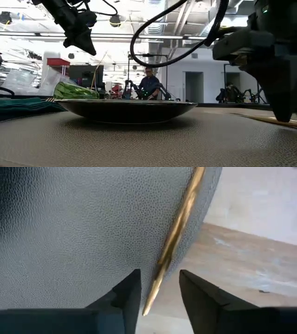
The lateral and vertical move bringing the gripper in line with the gold knife at pixel [178, 231] is 1.2 centimeters right and 2.9 centimeters up.
The gold knife at pixel [178, 231] lies ahead of the gripper tips, along the gripper axis, by 1.4 centimeters.
